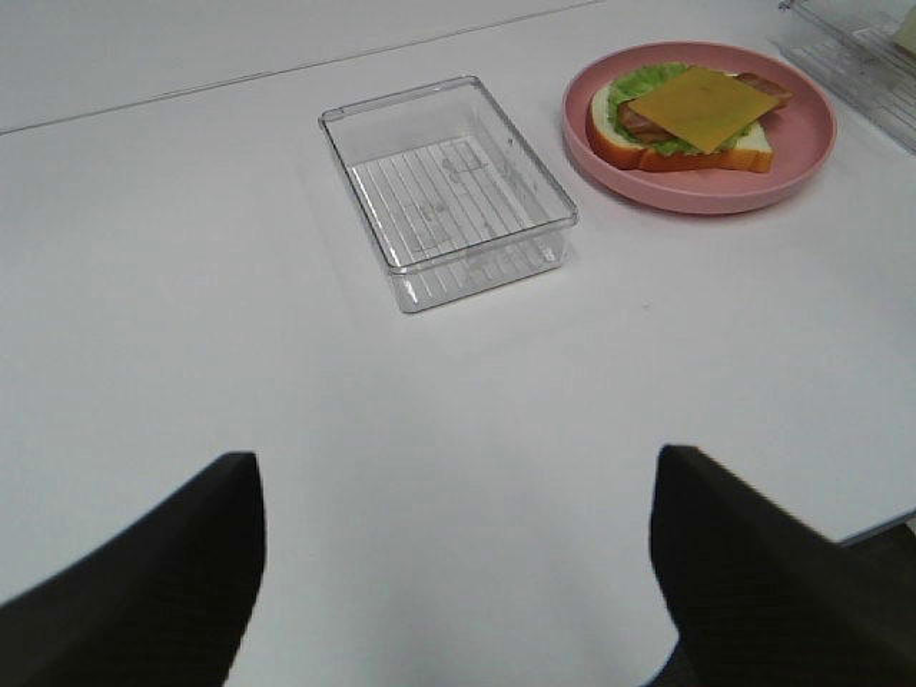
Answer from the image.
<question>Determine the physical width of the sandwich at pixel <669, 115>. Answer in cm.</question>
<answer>12.9 cm.</answer>
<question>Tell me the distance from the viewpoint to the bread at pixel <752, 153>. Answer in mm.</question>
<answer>540 mm.</answer>
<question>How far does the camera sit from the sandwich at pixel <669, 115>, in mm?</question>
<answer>554 mm.</answer>
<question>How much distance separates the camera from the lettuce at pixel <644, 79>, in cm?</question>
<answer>59.5 cm.</answer>
